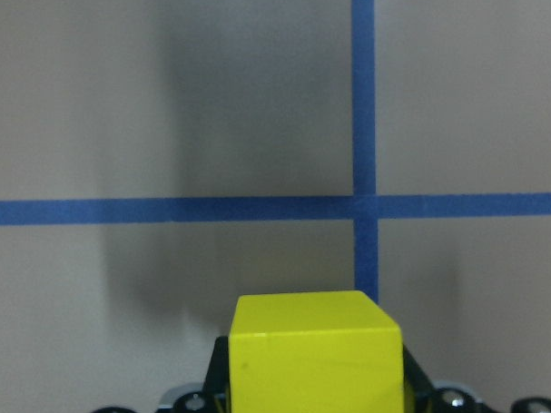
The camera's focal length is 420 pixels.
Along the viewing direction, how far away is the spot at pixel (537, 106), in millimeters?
182 mm.
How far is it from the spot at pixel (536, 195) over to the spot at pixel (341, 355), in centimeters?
12.1 cm.
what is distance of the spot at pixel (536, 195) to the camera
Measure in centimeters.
18.2 cm.
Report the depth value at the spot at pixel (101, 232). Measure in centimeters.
16.8 cm.
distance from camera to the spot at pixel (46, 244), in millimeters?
167 mm.
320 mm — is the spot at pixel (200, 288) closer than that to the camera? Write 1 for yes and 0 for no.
1
